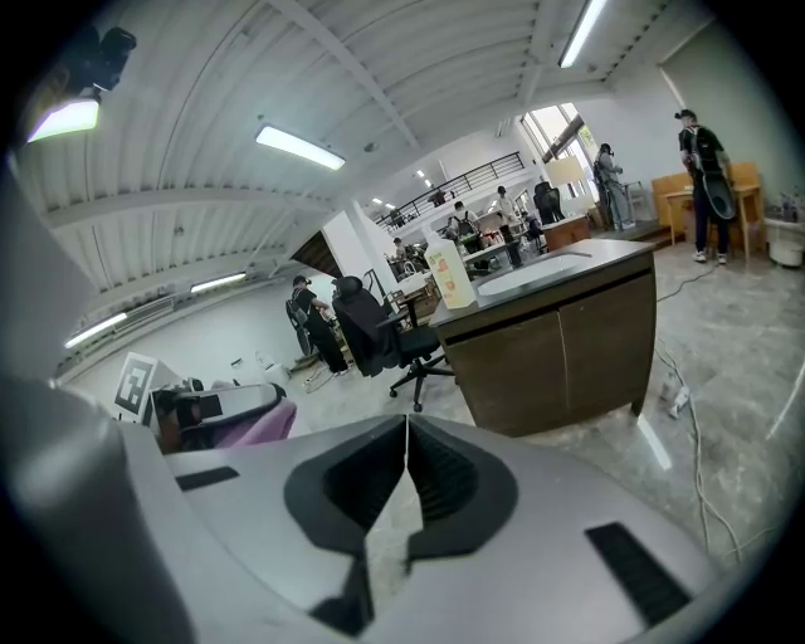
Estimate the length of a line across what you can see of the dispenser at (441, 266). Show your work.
Real span ≈ 11.5 cm
Edge pixels: (430, 271), (462, 258)
Span in the image = sqrt((462 - 430)^2 + (271 - 258)^2) = 35 px
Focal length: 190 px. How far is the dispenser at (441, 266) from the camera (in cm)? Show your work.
Distance from the camera = focal length * real span / span in the image = 190 * 11.5 / 35 = 62.4 cm
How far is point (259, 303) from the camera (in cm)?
456.4
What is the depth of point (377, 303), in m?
1.773
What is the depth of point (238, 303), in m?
4.041
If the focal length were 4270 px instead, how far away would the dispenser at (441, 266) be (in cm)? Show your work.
Distance from the camera = focal length * real span / span in the image = 4270 * 11.5 / 35 = 1403.0 cm
